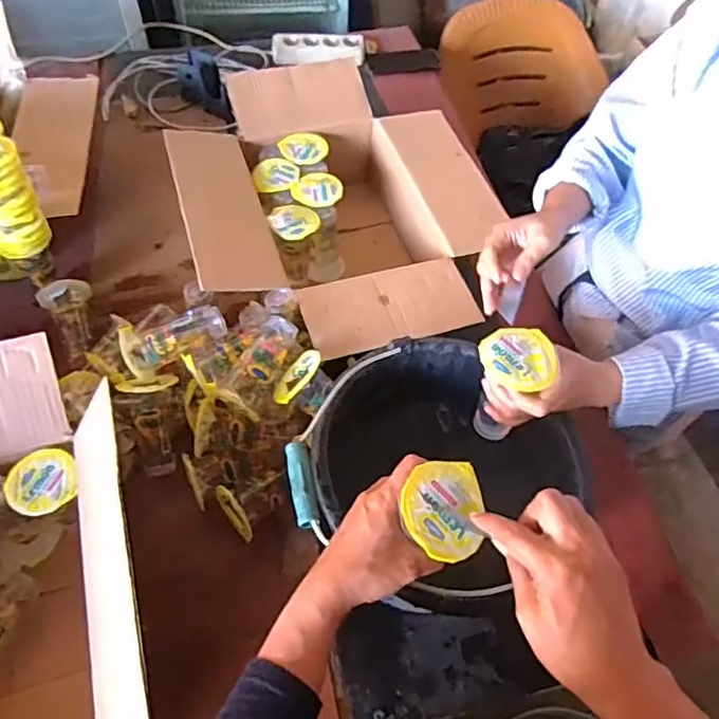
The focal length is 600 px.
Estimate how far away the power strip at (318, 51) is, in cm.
134.2
